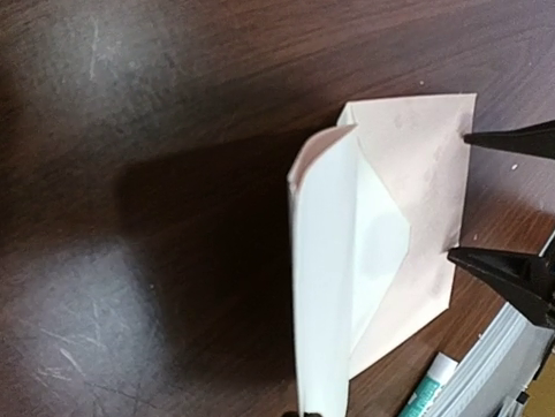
estimated depth of the surface at (357, 25) (mm): 148
range offset the surface at (377, 277) behind the surface at (423, 16) (mm): 34
the surface at (427, 184) depth from viewpoint (mm): 206
Euclidean the surface at (504, 209)–the surface at (190, 196) (mm): 277
the surface at (357, 25) distance from the surface at (132, 224) (mm): 117
true distance the surface at (423, 16) to the surface at (427, 184) (mm): 92
the surface at (132, 224) observed depth (mm): 119
